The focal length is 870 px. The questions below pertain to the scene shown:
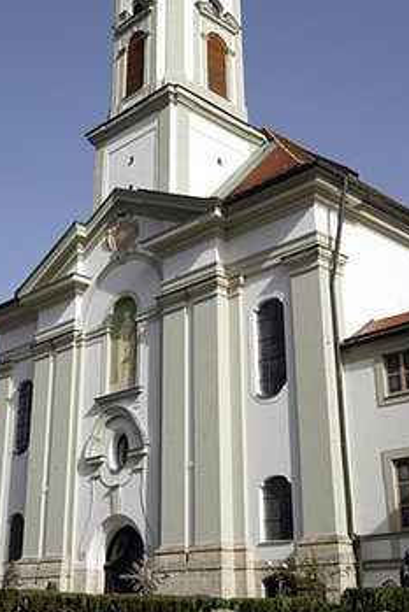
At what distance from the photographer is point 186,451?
2373 cm

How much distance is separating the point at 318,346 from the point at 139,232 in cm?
853

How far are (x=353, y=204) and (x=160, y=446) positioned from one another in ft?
28.2

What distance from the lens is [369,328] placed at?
75.7ft

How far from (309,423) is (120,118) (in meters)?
15.0

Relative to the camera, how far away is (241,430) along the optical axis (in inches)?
914

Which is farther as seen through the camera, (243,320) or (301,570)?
(243,320)

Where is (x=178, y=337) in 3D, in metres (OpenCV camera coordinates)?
(-0.76, 0.89, 25.03)

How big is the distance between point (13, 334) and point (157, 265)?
884 centimetres

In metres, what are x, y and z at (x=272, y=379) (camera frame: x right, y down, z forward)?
(1.78, 1.91, 23.10)

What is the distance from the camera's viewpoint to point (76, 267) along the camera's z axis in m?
29.9

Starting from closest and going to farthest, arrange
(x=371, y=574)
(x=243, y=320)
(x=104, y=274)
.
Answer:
(x=371, y=574) < (x=243, y=320) < (x=104, y=274)

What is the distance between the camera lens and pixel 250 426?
2310cm

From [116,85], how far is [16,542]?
1715 cm

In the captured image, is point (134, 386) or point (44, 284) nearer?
point (134, 386)

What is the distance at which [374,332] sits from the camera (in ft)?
71.1

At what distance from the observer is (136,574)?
80.1 feet

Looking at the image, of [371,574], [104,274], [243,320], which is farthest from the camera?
[104,274]

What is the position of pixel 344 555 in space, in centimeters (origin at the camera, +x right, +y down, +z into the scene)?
(312, 555, 2015)

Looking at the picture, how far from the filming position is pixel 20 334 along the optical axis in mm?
32867

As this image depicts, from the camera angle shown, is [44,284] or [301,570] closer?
[301,570]

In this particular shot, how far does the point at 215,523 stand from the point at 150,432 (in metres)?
4.11

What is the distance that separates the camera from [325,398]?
842 inches
